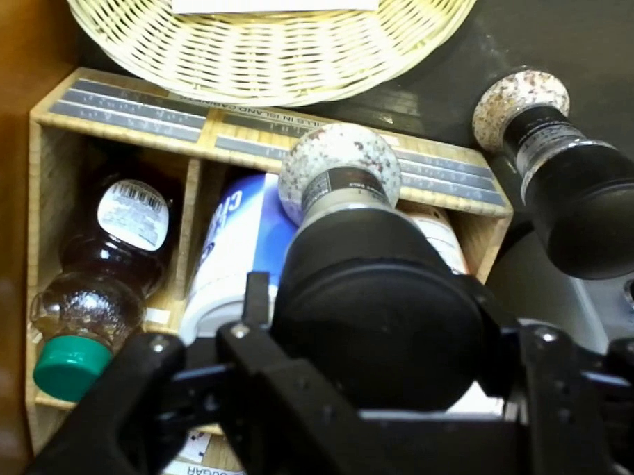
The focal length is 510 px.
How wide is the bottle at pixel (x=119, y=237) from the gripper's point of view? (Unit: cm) 6.1
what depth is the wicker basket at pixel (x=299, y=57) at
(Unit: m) 0.313
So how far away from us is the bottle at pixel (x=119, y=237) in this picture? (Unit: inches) 12.8
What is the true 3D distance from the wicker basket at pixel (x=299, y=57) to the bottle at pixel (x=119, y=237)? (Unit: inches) 6.2
